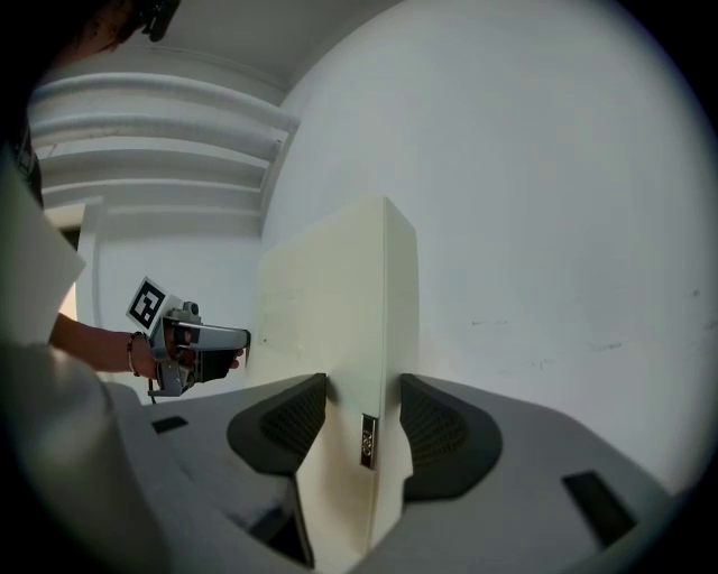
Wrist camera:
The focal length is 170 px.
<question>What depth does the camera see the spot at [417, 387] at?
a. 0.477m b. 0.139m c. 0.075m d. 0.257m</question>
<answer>c</answer>
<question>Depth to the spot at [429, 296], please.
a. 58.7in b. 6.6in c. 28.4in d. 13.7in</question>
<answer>d</answer>
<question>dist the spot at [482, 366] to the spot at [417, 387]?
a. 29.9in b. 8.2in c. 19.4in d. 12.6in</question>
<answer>d</answer>
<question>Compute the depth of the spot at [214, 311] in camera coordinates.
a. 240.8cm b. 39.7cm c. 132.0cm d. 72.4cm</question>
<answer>d</answer>
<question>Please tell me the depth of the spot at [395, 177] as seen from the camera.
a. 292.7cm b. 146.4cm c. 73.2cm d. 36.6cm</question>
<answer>d</answer>
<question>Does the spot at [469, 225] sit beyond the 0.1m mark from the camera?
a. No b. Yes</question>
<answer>b</answer>
